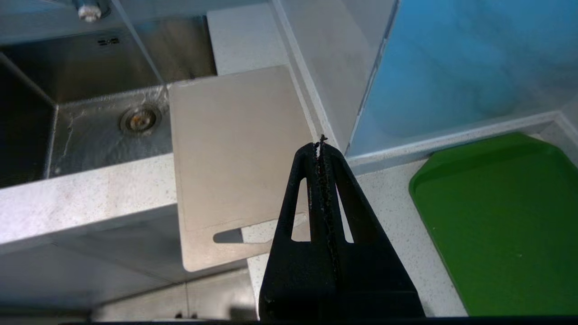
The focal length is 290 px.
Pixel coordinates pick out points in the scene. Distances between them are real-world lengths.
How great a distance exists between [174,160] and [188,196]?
7.6 cm

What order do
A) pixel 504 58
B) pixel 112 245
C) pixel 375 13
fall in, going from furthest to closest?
pixel 112 245 > pixel 504 58 > pixel 375 13

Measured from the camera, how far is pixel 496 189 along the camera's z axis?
1.599ft

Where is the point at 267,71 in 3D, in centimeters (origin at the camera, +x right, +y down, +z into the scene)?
(-4.4, -19.4, 61.1)

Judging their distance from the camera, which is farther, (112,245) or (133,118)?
(133,118)

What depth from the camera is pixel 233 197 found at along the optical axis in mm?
476

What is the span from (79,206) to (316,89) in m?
0.45

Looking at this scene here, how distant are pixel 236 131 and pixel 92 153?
1.611ft

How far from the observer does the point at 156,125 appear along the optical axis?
818 mm

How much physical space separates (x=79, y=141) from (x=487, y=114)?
95.3 centimetres

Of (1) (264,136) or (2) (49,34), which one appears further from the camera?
(2) (49,34)

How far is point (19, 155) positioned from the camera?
67.9 cm

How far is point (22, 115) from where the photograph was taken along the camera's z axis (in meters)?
0.72

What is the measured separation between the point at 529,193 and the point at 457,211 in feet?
0.45

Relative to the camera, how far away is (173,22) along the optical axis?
28.37 inches

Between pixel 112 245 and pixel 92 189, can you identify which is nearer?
pixel 92 189

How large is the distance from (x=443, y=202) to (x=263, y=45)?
490 millimetres

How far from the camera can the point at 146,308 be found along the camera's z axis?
3.903ft

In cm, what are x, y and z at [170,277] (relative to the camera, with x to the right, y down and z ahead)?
(-41.4, 40.1, 101.4)

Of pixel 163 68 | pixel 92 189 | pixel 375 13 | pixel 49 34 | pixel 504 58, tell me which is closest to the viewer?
pixel 375 13

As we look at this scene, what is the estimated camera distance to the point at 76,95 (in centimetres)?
80.9

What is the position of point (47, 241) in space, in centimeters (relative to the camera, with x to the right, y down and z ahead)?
(-39.4, 12.7, 47.2)

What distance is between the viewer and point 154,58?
30.86 inches
